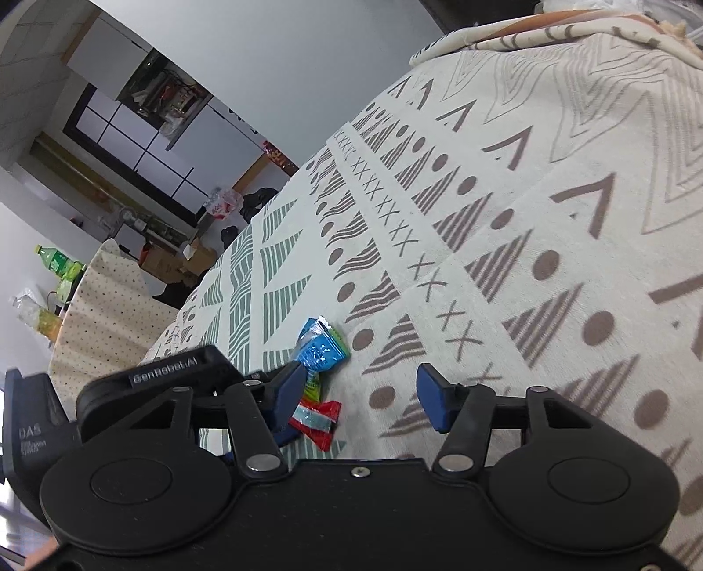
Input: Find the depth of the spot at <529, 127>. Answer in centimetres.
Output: around 19.2 cm
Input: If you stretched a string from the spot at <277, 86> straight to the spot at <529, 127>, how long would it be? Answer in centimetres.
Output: around 122.7 cm
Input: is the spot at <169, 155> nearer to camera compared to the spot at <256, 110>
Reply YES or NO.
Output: NO
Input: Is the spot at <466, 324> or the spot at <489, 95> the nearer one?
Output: the spot at <466, 324>
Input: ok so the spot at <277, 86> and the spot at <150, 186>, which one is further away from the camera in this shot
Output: the spot at <150, 186>
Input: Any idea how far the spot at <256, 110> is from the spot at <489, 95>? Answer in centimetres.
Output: around 119.6 cm
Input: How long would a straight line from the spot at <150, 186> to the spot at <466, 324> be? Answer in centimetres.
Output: around 343.2 cm
